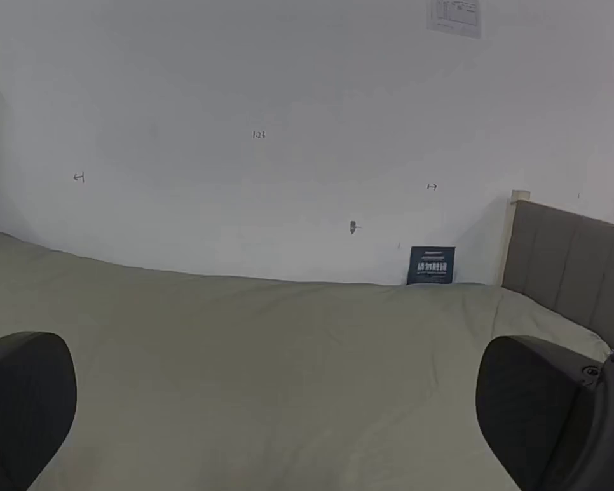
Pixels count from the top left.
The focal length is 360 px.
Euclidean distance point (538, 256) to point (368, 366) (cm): 69.0
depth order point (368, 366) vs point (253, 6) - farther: point (253, 6)
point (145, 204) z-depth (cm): 113.1
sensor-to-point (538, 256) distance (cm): 101.1
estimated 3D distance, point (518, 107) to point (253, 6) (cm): 103.5
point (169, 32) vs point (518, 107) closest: point (169, 32)
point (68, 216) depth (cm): 112.0
